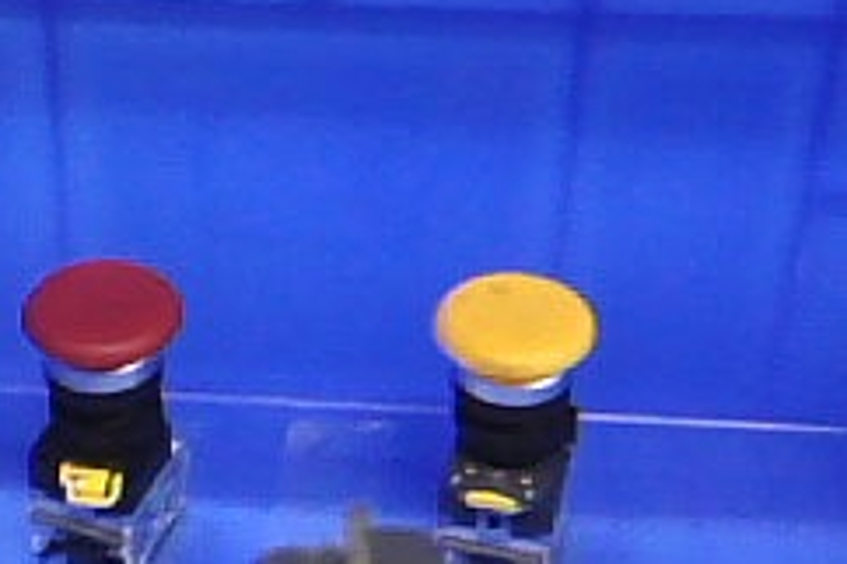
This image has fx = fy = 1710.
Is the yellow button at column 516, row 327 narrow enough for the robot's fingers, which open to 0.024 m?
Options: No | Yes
No
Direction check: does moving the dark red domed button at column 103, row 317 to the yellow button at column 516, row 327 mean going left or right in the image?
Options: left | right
right
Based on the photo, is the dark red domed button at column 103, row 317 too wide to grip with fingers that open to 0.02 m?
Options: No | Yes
Yes
